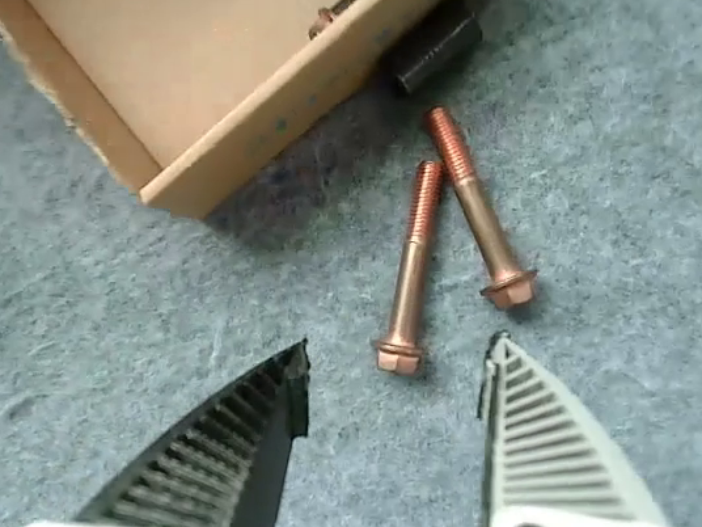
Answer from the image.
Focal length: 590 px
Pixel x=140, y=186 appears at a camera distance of 18.2cm.
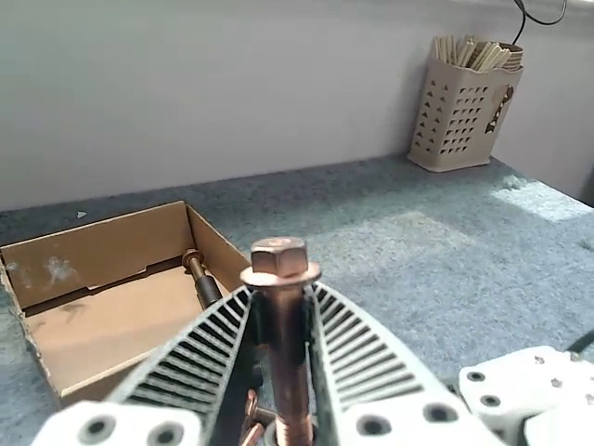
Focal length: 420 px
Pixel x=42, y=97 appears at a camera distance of 40.9cm.
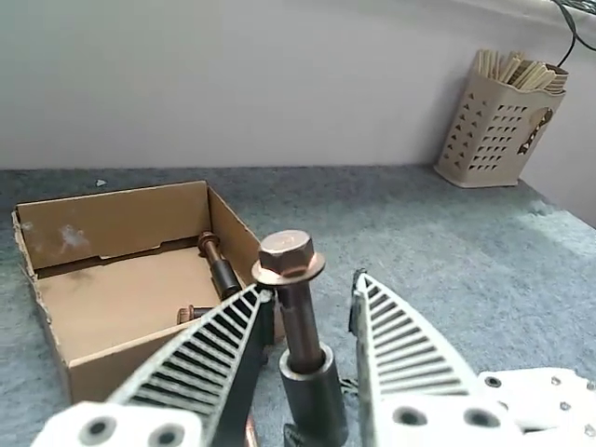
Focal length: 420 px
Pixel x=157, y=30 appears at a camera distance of 41.5cm.
